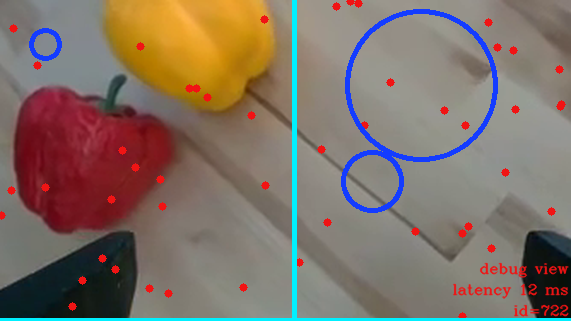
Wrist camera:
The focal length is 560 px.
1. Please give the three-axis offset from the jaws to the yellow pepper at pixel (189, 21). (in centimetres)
5.7 centimeters to the left, then 3.1 centimeters up, then 16.4 centimeters forward
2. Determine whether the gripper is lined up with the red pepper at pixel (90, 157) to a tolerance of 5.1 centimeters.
no
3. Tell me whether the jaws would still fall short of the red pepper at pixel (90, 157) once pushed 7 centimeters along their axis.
yes
